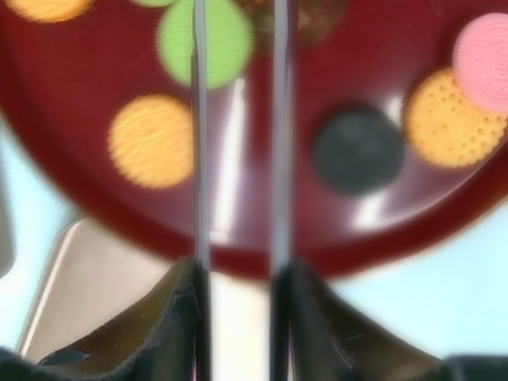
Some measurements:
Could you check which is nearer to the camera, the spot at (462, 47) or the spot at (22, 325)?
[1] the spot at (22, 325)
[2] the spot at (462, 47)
[2]
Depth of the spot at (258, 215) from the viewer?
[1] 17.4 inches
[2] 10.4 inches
[2]
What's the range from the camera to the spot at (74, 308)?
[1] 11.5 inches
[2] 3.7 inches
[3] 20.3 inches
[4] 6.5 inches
[1]
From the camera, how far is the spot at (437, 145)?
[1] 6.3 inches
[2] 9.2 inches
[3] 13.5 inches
[2]
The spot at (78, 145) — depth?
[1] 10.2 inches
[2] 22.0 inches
[1]
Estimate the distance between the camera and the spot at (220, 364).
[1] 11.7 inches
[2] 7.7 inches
[1]
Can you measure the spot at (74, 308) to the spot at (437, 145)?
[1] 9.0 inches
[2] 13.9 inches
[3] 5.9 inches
[1]
